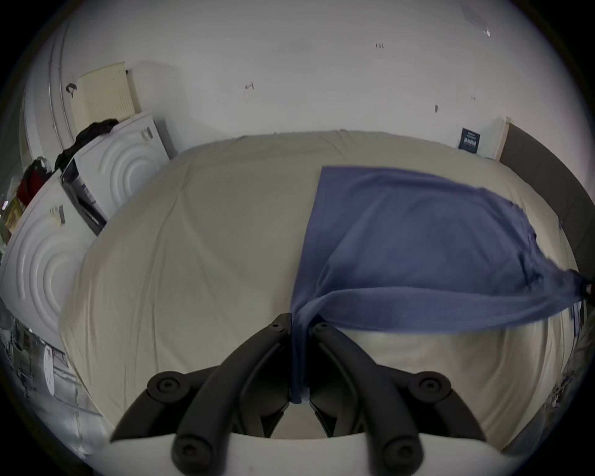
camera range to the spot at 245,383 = 4.7 cm.
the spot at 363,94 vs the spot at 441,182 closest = The spot at 441,182.
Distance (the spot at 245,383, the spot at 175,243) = 30.7 cm.
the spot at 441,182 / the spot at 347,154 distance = 27.3 cm.
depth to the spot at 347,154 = 45.5 cm.
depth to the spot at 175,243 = 27.2 cm.
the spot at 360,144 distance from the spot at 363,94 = 42.3 cm.
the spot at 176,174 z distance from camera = 51.3 cm.
